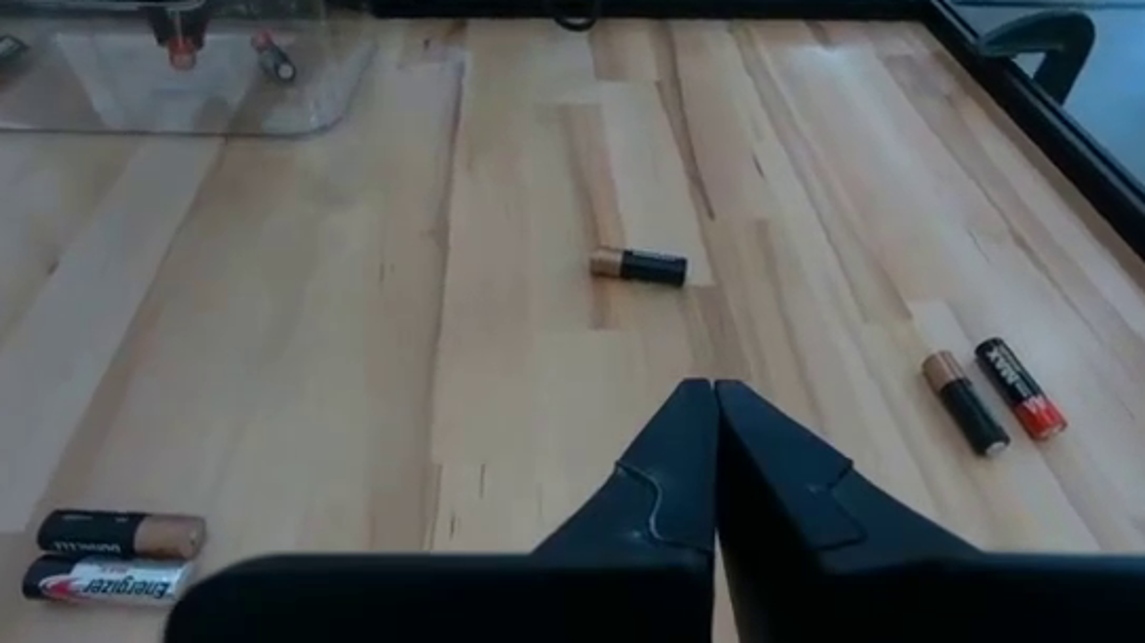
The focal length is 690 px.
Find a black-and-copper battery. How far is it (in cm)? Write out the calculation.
Location: (943, 374)
Edges: (932, 357), (997, 453)
Size in pixels = √((997 - 932)² + (453 - 357)²) = 116 px
True size ≈ 4.9 cm
Distance from the camera = focal length · true size / size in pixels = 690 · 4.9 / 116 = 29.1 cm
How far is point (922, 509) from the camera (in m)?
0.27
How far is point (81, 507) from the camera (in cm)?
24.8
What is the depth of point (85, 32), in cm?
36.8
